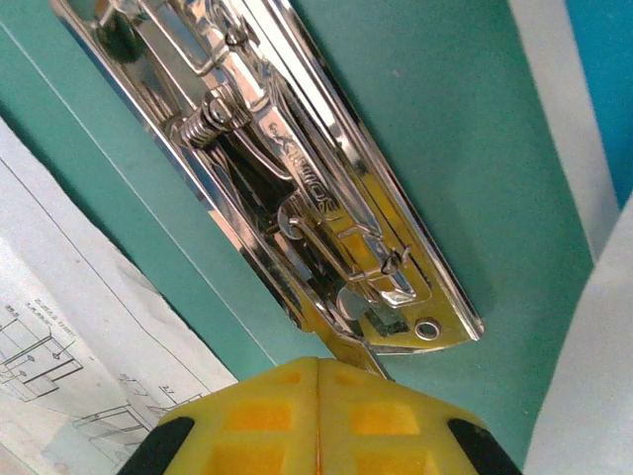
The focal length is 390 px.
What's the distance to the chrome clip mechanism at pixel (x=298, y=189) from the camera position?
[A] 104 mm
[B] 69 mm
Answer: [B]
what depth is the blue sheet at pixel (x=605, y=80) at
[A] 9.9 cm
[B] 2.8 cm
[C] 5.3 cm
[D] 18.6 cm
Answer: [C]
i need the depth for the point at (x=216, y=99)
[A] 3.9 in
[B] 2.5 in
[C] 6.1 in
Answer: [B]
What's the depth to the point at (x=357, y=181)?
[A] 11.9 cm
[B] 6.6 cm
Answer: [B]
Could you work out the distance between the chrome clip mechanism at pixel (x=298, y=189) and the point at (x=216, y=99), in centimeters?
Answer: 2.0 cm.
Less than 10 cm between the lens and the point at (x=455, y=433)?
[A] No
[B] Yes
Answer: [B]
